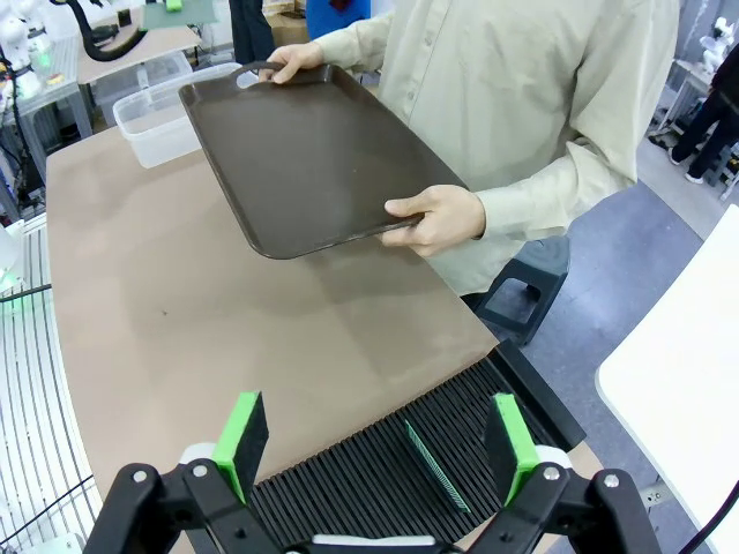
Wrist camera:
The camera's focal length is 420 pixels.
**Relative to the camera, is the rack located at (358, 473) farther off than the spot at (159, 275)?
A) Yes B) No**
B

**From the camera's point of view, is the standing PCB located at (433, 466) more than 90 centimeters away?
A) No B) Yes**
A

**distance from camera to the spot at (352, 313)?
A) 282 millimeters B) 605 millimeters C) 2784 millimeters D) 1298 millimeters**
B

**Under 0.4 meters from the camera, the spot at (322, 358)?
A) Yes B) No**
B

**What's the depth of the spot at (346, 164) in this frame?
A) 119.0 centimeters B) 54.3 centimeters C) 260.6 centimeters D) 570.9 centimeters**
B

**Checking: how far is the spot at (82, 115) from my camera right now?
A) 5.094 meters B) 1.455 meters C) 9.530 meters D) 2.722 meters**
B

